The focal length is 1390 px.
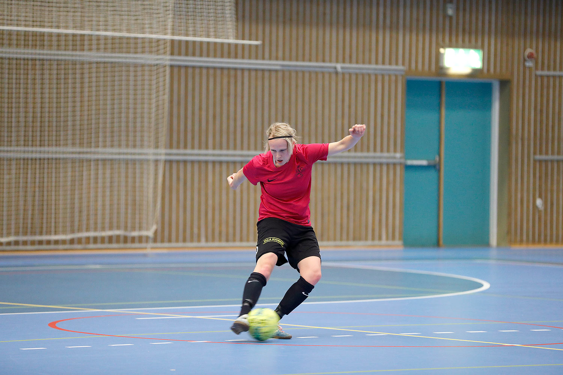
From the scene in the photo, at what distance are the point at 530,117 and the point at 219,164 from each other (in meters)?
7.45

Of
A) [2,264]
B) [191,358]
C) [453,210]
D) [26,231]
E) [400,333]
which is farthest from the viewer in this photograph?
[453,210]

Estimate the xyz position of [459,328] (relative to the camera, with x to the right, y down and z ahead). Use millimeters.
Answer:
(1405, 1112, 11002)

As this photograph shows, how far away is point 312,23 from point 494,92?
5.02m

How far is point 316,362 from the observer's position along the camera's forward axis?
8.36 meters

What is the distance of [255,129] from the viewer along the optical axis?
27490 millimetres

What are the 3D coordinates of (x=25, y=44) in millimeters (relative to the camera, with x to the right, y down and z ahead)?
(-4473, -2493, 24351)

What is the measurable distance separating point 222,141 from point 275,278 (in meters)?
9.38

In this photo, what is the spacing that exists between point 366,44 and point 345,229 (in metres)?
3.83

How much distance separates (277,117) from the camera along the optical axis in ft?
91.0

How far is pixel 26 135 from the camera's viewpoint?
24.6 metres

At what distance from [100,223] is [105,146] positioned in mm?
1403

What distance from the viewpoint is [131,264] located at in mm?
20947

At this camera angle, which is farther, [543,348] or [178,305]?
[178,305]

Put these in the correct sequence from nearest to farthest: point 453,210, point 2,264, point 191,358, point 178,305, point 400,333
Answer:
point 191,358 < point 400,333 < point 178,305 < point 2,264 < point 453,210

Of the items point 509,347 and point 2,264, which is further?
point 2,264

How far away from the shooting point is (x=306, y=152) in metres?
10.4

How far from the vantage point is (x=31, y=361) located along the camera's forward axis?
8244 mm

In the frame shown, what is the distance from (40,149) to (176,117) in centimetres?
297

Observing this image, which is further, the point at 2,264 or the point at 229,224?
the point at 229,224

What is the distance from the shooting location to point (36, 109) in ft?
80.6

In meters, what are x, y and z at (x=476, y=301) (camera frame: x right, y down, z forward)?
(1.97, 1.15, 14.03)

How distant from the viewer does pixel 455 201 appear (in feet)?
99.3
